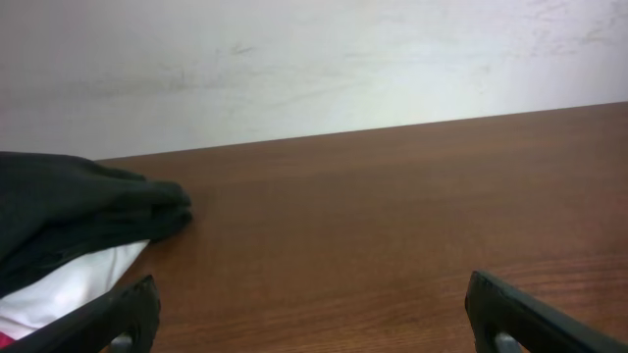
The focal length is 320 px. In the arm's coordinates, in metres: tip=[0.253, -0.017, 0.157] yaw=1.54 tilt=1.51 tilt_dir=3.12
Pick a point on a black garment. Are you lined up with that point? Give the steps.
Black garment: pixel (69, 211)
Going straight down, the gripper lands: below the picture
Gap right in the picture ≈ -0.217 m
Gap up in the picture ≈ 0.153 m
Picture right, in the arm's axes = (cos(yaw), sin(yaw)) = (cos(1.54), sin(1.54)) = (0.031, 1.000)
Picture up, in the arm's axes = (-sin(yaw), cos(yaw)) = (-1.000, 0.031)
Move = gap right · picture right + gap up · picture up = -0.217 · (0.031, 1.000) + 0.153 · (-1.000, 0.031) = (-0.160, -0.212) m
Goal = tip + move = (0.253, -0.017) + (-0.160, -0.212) = (0.093, -0.229) m
Length of the move = √((-0.160)² + (-0.212)²) = 0.266 m
Lined up (within 0.02 m)? 0.266 ≥ 0.02, so no
